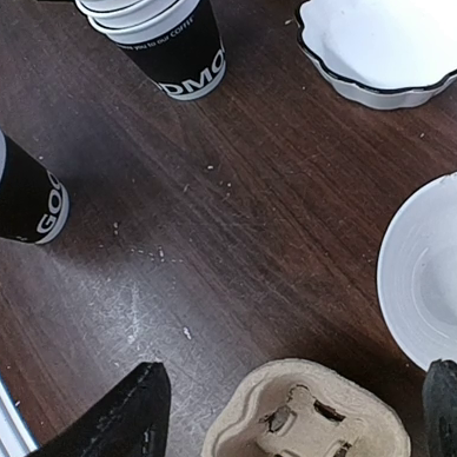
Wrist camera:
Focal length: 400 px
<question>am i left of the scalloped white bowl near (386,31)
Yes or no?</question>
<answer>Yes</answer>
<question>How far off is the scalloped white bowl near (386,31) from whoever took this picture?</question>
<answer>31.6 cm</answer>
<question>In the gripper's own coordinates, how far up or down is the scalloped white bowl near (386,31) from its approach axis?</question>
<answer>Up: 7.1 cm</answer>
